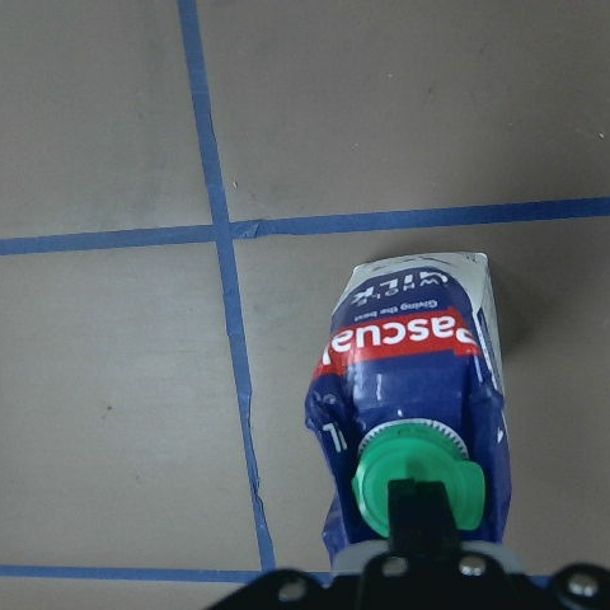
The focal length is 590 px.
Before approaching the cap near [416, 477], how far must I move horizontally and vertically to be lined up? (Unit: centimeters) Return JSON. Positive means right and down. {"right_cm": -0.1, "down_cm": -1.5}
